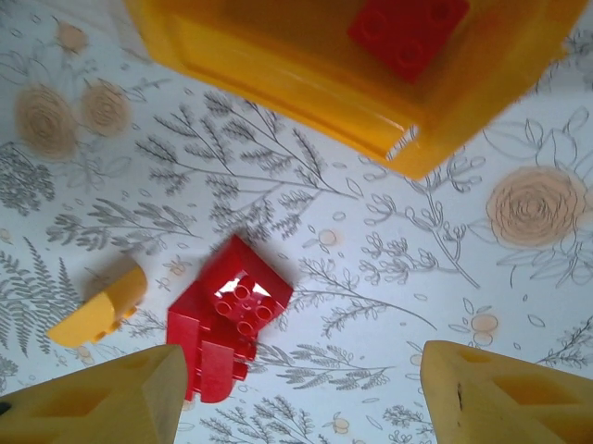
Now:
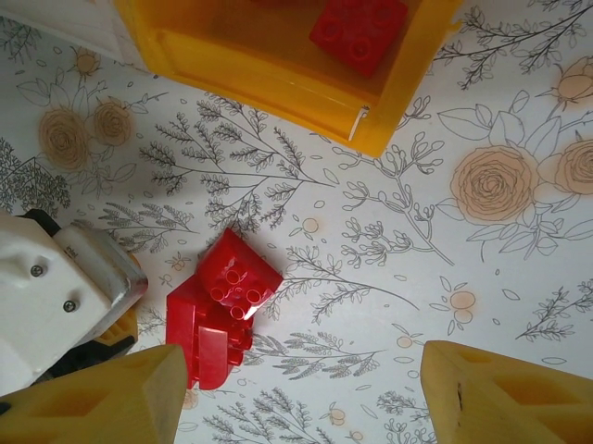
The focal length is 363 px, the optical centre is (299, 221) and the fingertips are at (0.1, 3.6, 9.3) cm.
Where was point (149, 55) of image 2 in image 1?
[154, 42]
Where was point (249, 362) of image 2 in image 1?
[252, 369]
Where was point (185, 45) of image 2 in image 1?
[199, 36]
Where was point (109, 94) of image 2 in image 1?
[100, 77]
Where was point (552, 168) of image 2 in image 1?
out of view
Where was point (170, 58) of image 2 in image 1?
[178, 48]
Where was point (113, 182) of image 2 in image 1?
[104, 177]
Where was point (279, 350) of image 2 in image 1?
[284, 360]
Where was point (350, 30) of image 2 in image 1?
[399, 31]
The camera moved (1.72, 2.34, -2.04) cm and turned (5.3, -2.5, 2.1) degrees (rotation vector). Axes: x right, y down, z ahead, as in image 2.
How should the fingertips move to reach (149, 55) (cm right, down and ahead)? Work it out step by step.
In image 1: (154, 42)
Lens distortion: small
With the camera's turn undone = (154, 42) rotated by (-5.3, 2.5, -2.1) degrees = (172, 89)
Shift in y = 89 − 55 = 34 px
Pixels from centre = 89 − 221 = -132 px
Depth = (focal length × move down − pixels from centre × move ahead) ÷ shift = (363 × 2.34 − (-132) × (-2.04)) ÷ 34 = (849.42 − 269.28) ÷ 34 = 580.14 ÷ 34 = 17.1 cm
Right of the camera ≈ -7.1 cm
Down from the camera ≈ -8.0 cm
From the fingertips = (right, down, depth) − fingertips = (-7.1, -8.0, 17.1) − (0.1, 3.6, 9.3) = (-7.2, -11.6, 7.8) cm
Would closing now pinch that exact spot? no
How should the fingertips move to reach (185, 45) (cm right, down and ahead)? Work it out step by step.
In image 1: (199, 36)
Lens distortion: small
With the camera's turn undone = (199, 36) rotated by (-5.3, 2.5, -2.1) degrees = (214, 81)
Shift in y = 81 − 45 = 36 px
Pixels from centre = 81 − 221 = -140 px
Depth = (focal length × move down − pixels from centre × move ahead) ÷ shift = (363 × 2.34 − (-140) × (-2.04)) ÷ 36 = (849.42 − 285.6) ÷ 36 = 563.82 ÷ 36 = 15.7 cm
Right of the camera = (x − centre x) × depth ÷ focal length = (185 − 299) × 15.7 ÷ 363 = -4.9 cm
Down from the camera = (y − centre y) × depth ÷ focal length = (45 − 221) × 15.7 ÷ 363 = -7.6 cm
From the fingertips = (right, down, depth) − fingertips = (-4.9, -7.6, 15.7) − (0.1, 3.6, 9.3) = (-5.0, -11.2, 6.4) cm
Would closing now pinch that exact spot? no
